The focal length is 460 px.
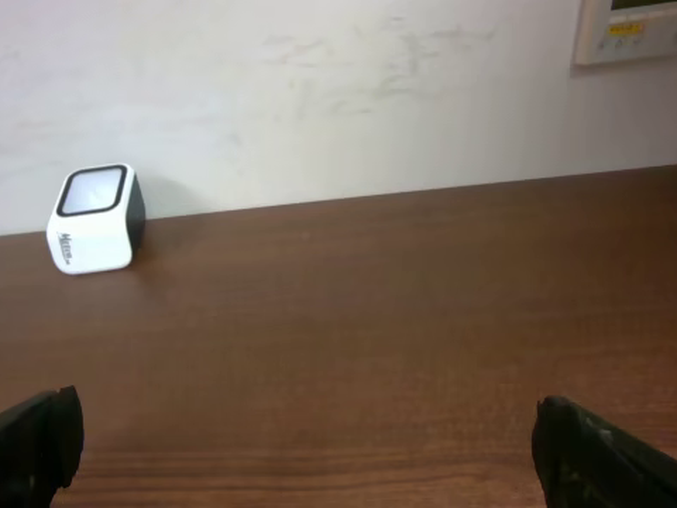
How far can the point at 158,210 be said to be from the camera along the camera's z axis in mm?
621

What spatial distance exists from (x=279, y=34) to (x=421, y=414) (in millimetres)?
437

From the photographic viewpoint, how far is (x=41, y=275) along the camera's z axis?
50.5 centimetres

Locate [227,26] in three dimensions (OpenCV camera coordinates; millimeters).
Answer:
(-128, -262, 513)

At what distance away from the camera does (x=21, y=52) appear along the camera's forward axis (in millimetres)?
505

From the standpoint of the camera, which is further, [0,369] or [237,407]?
[0,369]

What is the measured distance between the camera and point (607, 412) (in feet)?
0.999

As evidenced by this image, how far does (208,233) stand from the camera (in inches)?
22.51

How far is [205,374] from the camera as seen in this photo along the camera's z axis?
1.153ft

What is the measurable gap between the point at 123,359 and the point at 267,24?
0.394 meters

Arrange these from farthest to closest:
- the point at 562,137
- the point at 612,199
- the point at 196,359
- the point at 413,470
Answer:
the point at 562,137, the point at 612,199, the point at 196,359, the point at 413,470

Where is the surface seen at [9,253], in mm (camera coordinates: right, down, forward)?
(-436, -1, 564)

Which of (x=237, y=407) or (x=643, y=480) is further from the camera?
(x=237, y=407)

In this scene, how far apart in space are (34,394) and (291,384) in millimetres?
206

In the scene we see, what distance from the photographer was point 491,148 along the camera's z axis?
0.618 m

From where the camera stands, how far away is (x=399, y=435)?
0.968ft

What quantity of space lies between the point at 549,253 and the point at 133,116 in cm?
50.5

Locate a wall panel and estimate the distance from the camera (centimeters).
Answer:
[657, 28], 55.3 centimeters
